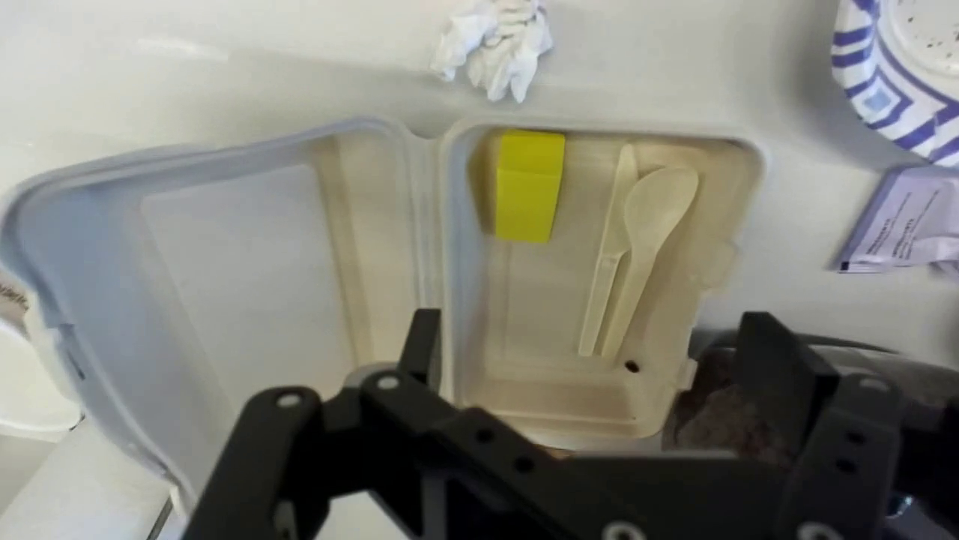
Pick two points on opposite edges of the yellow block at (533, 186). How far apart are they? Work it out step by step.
Real size ≈ 3.1 cm
Edge pixels: (495, 183), (560, 189)
Apparent size = sqrt((560 - 495)^2 + (189 - 183)^2) = 65 px
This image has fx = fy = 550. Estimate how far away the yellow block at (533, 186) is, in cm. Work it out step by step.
Distance from the camera = focal length * real size / apparent size = 550 * 3.1 / 65 = 26.2 cm
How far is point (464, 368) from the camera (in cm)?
36.1
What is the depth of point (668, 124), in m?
0.248
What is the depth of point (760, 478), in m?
0.090
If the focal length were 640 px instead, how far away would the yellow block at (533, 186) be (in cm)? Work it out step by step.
Distance from the camera = focal length * real size / apparent size = 640 * 3.1 / 65 = 30.5 cm
